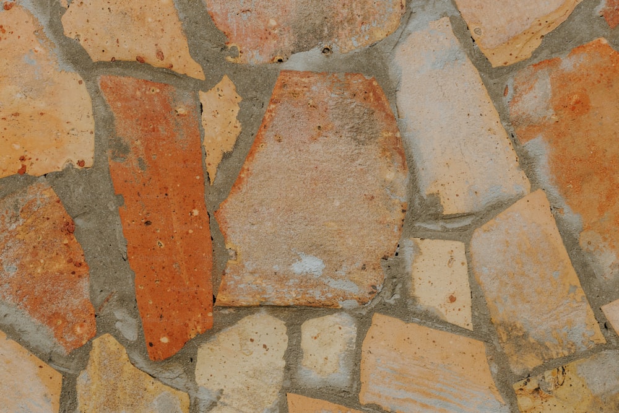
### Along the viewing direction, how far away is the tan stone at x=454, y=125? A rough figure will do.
716 millimetres

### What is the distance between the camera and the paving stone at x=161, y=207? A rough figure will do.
721 millimetres

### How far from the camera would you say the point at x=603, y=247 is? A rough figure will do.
715 millimetres

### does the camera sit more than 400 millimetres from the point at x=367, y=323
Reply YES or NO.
YES

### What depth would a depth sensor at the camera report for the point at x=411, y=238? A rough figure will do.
731 millimetres

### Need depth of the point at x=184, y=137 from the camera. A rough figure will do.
719 millimetres

